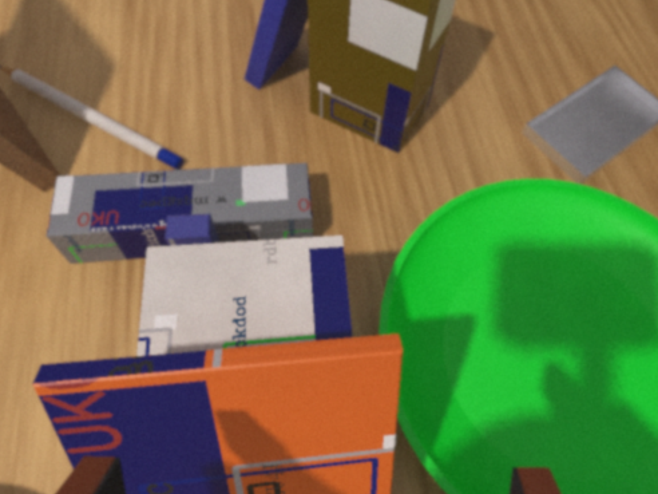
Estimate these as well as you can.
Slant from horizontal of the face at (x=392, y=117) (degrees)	90
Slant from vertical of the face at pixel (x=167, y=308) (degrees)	90
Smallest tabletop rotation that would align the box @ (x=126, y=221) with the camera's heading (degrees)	83
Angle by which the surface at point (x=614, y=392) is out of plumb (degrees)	90
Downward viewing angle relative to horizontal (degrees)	63
